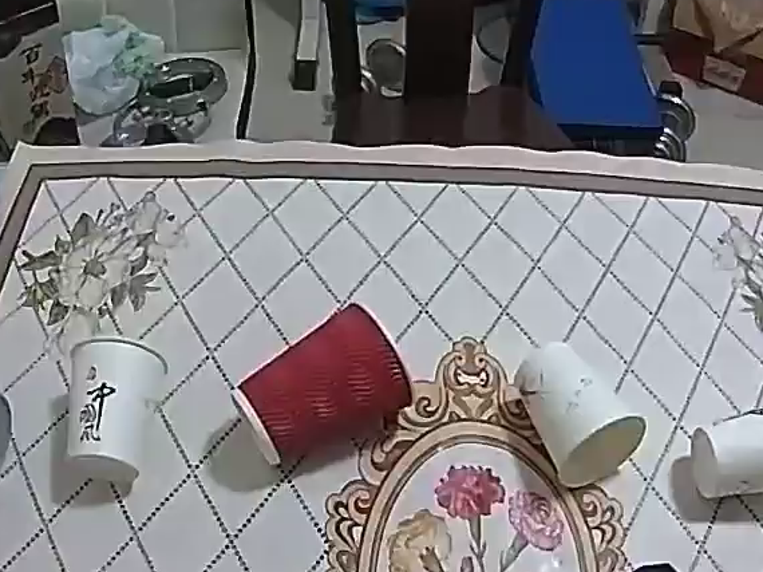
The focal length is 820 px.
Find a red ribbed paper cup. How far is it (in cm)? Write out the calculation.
Location: (340, 383)
Opposite edges: (257, 442), (393, 343)
Span in pixels = sqrt((393 - 257)^2 + (442 - 343)^2) = 168 px
Real span ≈ 11.3 cm
Distance = focal length * real span / span in pixels = 820 * 11.3 / 168 = 55.2 cm
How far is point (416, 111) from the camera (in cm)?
139.2
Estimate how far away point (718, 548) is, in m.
0.517
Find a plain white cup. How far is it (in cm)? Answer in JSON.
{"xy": [578, 414], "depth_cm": 52.6}
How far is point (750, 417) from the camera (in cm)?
52.2
